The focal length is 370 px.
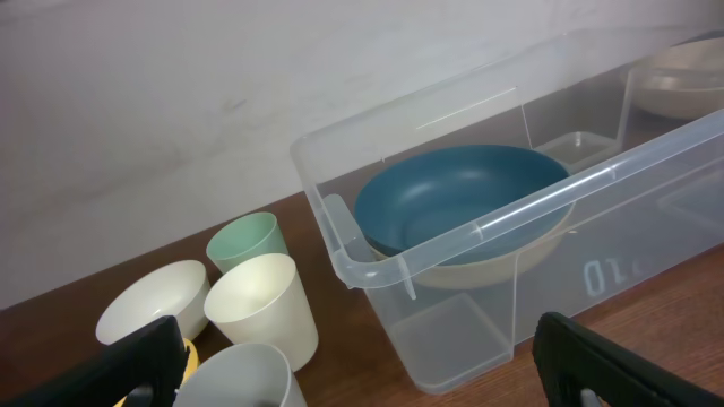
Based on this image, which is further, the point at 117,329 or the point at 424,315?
the point at 117,329

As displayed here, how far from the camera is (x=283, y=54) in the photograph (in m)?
0.54

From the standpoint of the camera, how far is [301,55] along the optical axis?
1.797 feet

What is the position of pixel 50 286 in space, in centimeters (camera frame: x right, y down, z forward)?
(-51.1, 13.4, 59.3)

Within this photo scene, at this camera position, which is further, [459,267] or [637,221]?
[637,221]

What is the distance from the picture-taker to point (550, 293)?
0.820ft

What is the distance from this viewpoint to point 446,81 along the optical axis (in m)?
0.41

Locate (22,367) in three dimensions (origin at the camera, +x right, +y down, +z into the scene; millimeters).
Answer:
(-411, 197, 439)

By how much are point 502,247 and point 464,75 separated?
27.1cm

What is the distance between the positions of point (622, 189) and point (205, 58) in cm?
52.4

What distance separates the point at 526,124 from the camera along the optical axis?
468 millimetres

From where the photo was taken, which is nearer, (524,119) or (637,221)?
(637,221)

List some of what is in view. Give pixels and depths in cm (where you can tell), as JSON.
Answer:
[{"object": "cream bowl", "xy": [497, 260], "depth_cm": 21.1}, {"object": "green cup", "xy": [250, 240]}, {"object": "blue bowl", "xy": [464, 193], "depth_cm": 42.2}, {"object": "cream cup", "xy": [266, 305]}]

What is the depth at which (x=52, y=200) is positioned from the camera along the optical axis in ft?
1.79

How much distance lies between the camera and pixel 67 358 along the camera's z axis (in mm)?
425

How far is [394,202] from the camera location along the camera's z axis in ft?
1.36

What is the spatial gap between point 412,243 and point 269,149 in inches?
12.56

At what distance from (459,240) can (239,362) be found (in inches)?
6.41
